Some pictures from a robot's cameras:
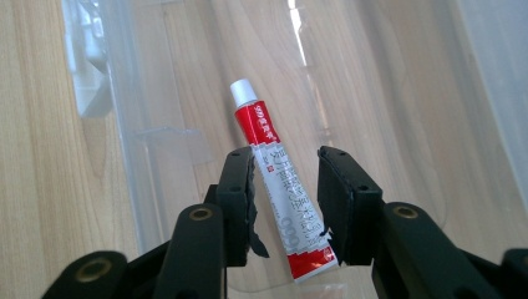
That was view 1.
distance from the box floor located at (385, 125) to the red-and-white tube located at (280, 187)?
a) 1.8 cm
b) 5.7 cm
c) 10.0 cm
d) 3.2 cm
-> c) 10.0 cm
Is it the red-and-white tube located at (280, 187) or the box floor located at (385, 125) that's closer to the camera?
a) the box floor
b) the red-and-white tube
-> b) the red-and-white tube
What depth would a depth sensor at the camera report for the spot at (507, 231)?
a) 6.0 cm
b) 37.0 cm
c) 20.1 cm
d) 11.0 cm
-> c) 20.1 cm
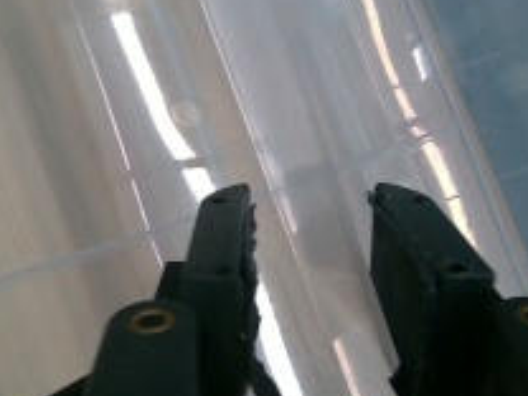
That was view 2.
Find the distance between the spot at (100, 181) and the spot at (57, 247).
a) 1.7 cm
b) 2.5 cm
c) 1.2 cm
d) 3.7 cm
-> d) 3.7 cm
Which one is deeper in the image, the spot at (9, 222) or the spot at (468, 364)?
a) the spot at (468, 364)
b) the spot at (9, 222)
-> b) the spot at (9, 222)
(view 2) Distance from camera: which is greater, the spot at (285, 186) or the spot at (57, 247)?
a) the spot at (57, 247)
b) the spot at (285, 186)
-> b) the spot at (285, 186)
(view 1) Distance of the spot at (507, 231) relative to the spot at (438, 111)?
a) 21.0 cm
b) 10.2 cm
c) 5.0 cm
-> b) 10.2 cm
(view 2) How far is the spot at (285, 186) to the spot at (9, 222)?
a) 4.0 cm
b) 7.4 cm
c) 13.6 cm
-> c) 13.6 cm
